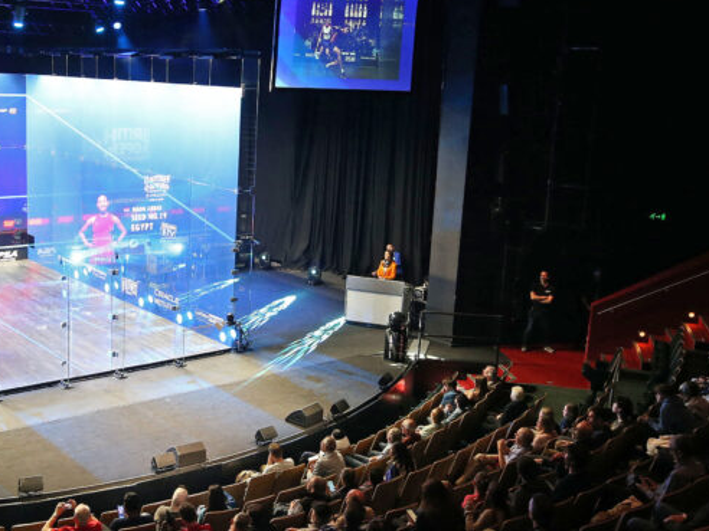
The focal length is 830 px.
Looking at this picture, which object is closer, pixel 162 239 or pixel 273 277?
pixel 162 239

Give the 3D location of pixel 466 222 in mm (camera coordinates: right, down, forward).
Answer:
(1709, -678, 13364)

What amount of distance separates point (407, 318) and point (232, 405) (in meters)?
3.78

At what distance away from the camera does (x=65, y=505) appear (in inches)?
259

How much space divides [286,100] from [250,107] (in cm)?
429

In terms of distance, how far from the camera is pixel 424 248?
52.2 feet

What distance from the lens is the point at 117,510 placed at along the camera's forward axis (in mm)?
6796

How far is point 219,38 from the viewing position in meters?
16.0

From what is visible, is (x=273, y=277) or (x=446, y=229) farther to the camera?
(x=273, y=277)

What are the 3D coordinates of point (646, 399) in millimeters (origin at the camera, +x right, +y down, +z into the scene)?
(3132, 1455, 9601)

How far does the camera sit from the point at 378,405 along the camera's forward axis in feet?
35.6

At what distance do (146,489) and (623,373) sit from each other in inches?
261

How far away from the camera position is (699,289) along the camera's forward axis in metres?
13.0

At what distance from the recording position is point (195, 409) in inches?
408

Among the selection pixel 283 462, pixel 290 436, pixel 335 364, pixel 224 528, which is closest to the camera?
pixel 224 528

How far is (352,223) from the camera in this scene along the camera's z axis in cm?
1705

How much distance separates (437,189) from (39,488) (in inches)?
325

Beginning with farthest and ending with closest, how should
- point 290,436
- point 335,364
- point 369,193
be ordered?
point 369,193
point 335,364
point 290,436

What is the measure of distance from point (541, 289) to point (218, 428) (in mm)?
5994

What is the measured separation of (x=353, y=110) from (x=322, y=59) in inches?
239

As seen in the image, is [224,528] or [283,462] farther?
[283,462]

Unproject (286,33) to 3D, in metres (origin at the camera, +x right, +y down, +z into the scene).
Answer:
(-0.87, -2.92, 10.41)

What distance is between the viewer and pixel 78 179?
13.9m
